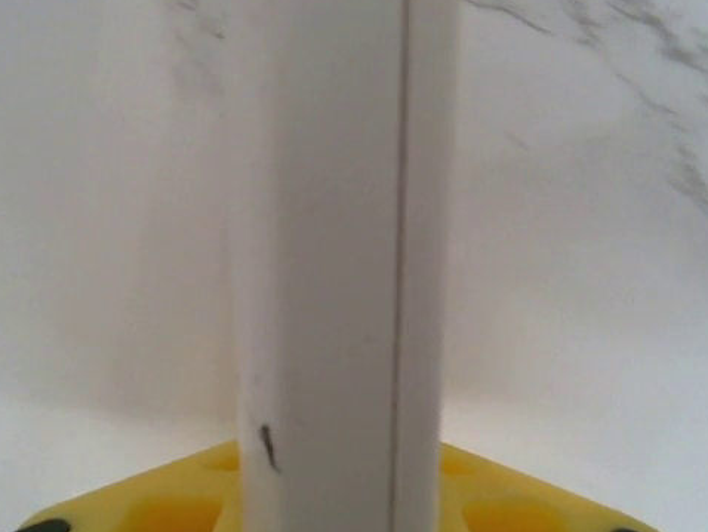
I'm wondering how far the surface at (x=492, y=492) is from the surface at (x=218, y=240). (in cm) Tell me briefly. Answer: Around 5.7 cm.
What is the depth value of the surface at (x=233, y=267)? (in cm) Tell me briefly. Answer: 9.7 cm or so.
Is the surface at (x=218, y=240) less than 18 cm from the camera? Return a boolean. Answer: True
Tell me the distance between the camera and the surface at (x=486, y=148). (in cm) Tell me briefly. Answer: Its depth is about 9.7 cm.
Check if the surface at (x=68, y=443) is closer to camera than the surface at (x=492, y=492). Return a boolean. Answer: False
Depth reading at the surface at (x=221, y=79)? (in cm) Tell me briefly. Answer: Its depth is about 9.1 cm.
Taking depth into account, what's the distance between the surface at (x=526, y=214) and the surface at (x=221, y=79)? (in cm) Tell me briefly. Answer: Just about 5.5 cm.
Depth of the surface at (x=526, y=214) from the viewer? (in cm) Tell me briefly. Answer: Around 9.9 cm.
